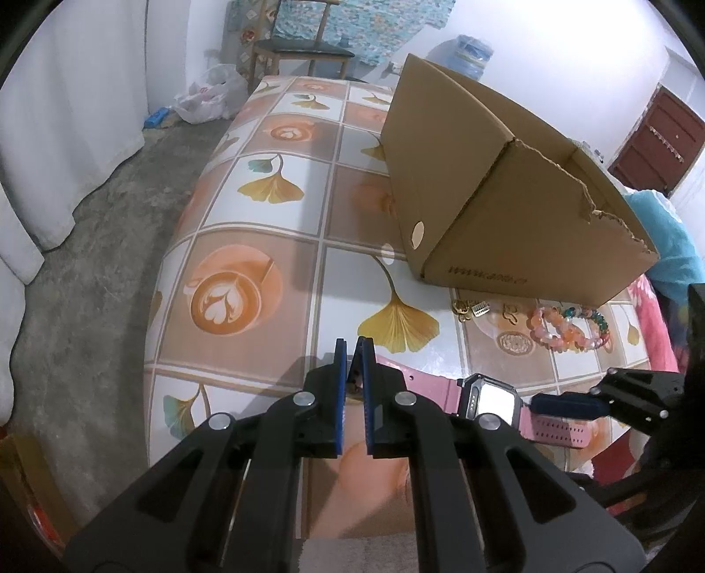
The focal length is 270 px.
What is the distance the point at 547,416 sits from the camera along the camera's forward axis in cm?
12.6

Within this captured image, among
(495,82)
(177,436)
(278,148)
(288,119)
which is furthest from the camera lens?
(495,82)

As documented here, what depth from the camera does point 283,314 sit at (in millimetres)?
145

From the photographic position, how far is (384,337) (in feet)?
0.51

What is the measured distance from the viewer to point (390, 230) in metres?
0.21

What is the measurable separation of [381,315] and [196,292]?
0.368ft

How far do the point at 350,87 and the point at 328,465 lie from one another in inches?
20.86

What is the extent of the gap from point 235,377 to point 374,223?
0.484 feet

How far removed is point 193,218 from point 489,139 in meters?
0.20

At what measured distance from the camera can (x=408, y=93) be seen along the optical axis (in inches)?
8.21

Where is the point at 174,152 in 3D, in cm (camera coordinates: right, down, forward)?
(-77.0, -54.9, 86.9)

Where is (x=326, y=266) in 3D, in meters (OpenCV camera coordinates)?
(-0.018, -0.010, 0.171)

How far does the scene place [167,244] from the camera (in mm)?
656

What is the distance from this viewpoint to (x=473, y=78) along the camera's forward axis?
1.27m

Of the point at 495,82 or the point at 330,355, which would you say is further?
the point at 495,82

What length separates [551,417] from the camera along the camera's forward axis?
0.409ft

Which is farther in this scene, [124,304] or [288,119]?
[124,304]

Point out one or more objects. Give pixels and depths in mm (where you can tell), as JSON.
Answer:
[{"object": "chair", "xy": [299, 48]}, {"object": "open cardboard box", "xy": [506, 176], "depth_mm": 109}, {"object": "plastic bag", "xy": [206, 94], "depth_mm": 935}]
